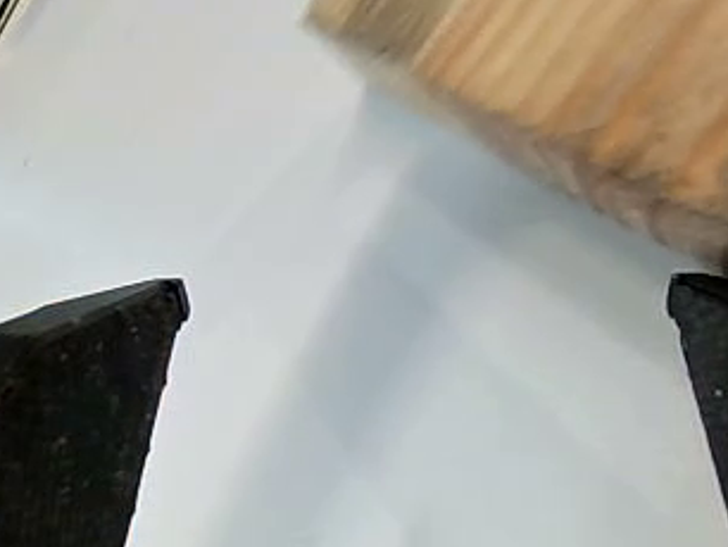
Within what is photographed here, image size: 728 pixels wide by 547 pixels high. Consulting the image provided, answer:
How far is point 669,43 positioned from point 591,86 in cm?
1.1

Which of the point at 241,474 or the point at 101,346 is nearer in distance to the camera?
the point at 101,346

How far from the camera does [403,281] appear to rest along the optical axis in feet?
0.458

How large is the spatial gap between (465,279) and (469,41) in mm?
42

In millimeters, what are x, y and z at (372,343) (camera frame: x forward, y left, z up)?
(138, -2, -13)

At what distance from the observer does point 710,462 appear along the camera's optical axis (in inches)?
3.44

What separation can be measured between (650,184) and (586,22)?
31 millimetres

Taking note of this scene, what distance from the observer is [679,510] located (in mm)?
88

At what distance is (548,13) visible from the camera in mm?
108

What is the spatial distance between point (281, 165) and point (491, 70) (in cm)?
8.7

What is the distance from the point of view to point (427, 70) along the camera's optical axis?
128mm

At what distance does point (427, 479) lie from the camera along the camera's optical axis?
0.381 ft

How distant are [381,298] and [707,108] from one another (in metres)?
0.075

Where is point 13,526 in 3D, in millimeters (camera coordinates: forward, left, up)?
(65, 30, -22)

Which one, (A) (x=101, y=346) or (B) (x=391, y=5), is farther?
(B) (x=391, y=5)

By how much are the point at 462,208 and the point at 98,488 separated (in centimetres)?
8.2

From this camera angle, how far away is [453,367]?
0.401 feet

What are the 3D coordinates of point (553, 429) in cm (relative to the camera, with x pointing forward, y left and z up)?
(10.5, -2.8, -2.3)

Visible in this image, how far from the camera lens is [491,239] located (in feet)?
0.421

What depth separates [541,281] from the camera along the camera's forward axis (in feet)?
0.383

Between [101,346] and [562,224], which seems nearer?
[101,346]
